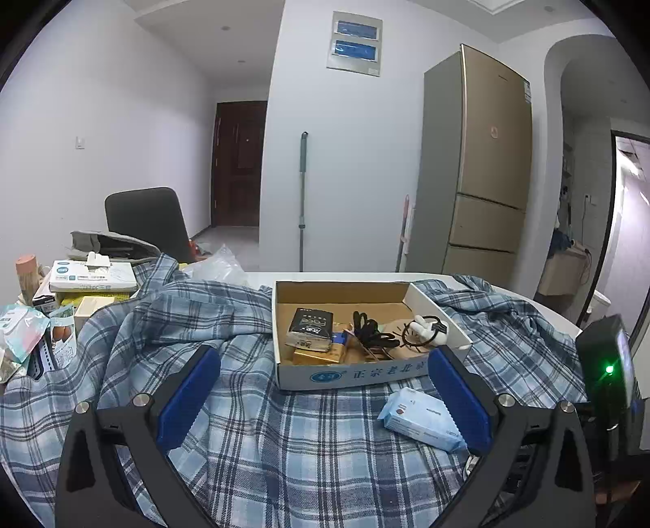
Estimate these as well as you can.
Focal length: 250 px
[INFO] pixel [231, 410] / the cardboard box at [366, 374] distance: 0.14 m
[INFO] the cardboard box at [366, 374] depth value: 0.24 m
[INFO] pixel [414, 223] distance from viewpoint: 1.48 m
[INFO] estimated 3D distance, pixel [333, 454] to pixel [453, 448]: 0.11 m
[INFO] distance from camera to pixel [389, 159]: 1.36 m
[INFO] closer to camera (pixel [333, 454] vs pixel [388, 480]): pixel [388, 480]
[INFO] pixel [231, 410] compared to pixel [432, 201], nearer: pixel [231, 410]
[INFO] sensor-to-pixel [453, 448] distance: 0.16 m
